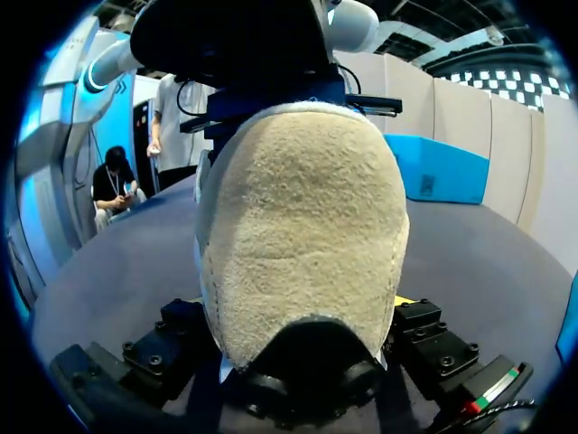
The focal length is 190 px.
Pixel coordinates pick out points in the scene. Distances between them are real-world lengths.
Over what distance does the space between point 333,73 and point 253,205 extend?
0.074 metres

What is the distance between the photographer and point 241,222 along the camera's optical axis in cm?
5.5

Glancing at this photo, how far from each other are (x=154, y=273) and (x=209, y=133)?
0.153 meters

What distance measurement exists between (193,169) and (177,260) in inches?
35.91

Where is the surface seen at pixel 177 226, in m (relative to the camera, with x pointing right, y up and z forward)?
(-0.188, -0.006, 0.245)

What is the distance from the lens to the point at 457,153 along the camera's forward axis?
314mm

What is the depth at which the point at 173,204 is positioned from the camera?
33.3cm

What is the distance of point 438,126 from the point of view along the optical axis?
1610mm

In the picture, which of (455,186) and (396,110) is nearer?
(396,110)

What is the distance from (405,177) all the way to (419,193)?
0.052 meters

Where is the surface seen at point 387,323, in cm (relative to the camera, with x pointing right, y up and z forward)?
(3.3, -3.9, 6.0)

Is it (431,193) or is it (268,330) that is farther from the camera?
(431,193)

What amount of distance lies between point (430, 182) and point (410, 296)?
326 millimetres

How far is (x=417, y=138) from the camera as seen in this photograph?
31.6 cm

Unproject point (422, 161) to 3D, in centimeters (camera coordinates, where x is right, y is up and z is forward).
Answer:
(25.4, 12.8, 32.7)

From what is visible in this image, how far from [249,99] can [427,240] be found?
0.250m

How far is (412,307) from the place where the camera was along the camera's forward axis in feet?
0.230

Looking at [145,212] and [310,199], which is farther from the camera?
[145,212]

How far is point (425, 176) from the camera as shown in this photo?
1.120 ft

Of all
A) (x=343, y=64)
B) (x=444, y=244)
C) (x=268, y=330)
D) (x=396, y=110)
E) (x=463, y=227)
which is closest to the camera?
(x=268, y=330)

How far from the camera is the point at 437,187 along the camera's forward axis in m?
0.352

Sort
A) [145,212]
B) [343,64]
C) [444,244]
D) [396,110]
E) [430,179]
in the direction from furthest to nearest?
[343,64] → [430,179] → [145,212] → [444,244] → [396,110]

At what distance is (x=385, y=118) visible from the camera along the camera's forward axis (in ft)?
4.925
